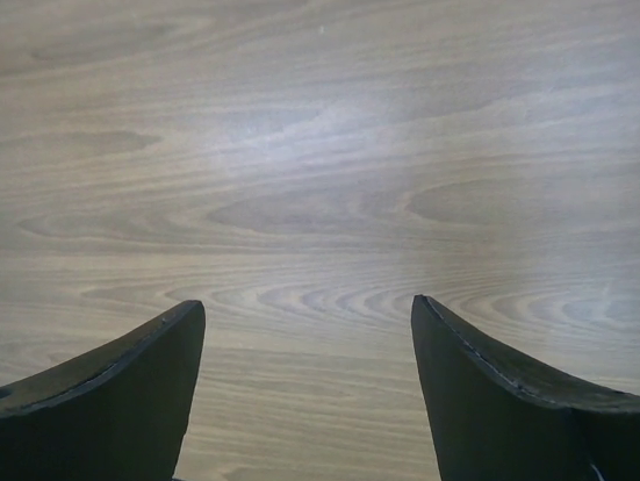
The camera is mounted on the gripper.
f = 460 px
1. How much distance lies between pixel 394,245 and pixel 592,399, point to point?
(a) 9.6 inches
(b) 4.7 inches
a
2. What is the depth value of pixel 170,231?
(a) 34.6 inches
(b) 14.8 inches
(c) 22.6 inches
b
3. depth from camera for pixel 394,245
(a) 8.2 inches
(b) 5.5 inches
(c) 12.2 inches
c
